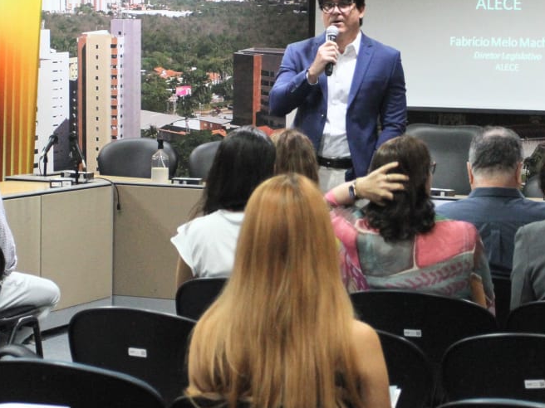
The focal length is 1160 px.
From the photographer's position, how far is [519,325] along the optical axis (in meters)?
3.38

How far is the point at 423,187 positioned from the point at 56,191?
326 cm

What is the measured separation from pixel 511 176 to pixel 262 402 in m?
2.05

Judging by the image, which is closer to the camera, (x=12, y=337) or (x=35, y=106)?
(x=12, y=337)

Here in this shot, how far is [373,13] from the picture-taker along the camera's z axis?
862cm

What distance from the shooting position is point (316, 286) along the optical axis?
2374 mm

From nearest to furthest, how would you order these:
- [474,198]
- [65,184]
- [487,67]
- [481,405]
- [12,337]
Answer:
[481,405] < [474,198] < [12,337] < [65,184] < [487,67]

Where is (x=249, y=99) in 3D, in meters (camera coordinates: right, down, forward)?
(-0.18, -0.84, 9.39)

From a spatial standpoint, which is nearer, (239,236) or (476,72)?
(239,236)

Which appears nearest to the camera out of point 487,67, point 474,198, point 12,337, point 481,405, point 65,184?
point 481,405

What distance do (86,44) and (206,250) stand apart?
20.5 feet

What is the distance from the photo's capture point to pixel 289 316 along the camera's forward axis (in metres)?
2.34

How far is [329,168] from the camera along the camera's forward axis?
5.46m

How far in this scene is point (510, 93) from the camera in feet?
27.5

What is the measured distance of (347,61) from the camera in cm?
552

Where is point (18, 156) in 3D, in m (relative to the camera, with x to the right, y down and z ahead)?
(-2.13, -0.40, 9.84)

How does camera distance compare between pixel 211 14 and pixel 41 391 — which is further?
pixel 211 14

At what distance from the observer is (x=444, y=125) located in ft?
27.4

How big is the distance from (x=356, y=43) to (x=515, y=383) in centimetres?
283

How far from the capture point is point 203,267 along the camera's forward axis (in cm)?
390

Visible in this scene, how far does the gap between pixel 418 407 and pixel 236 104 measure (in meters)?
6.55

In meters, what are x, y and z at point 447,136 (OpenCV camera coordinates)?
(1.10, -0.43, 7.29)

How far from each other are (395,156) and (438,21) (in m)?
5.09
